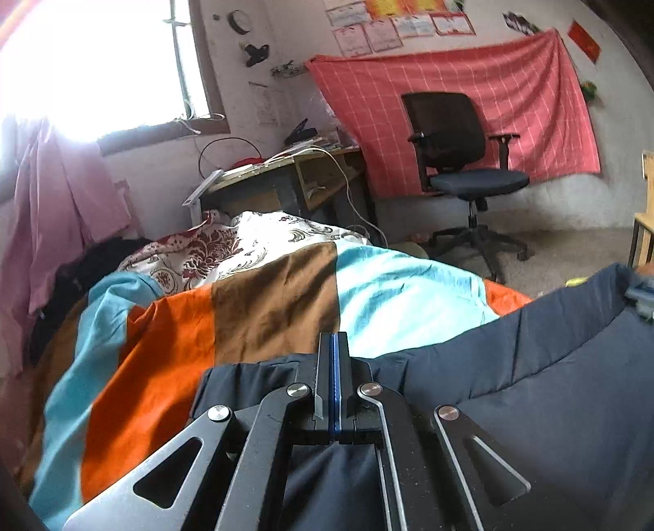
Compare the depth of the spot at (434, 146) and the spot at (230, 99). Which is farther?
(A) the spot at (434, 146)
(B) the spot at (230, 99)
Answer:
A
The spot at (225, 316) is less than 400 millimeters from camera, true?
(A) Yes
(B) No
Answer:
A
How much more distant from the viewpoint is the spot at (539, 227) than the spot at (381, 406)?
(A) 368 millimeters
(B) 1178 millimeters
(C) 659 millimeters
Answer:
B
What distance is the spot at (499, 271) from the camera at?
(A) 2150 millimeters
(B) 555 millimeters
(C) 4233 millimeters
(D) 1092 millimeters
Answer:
D
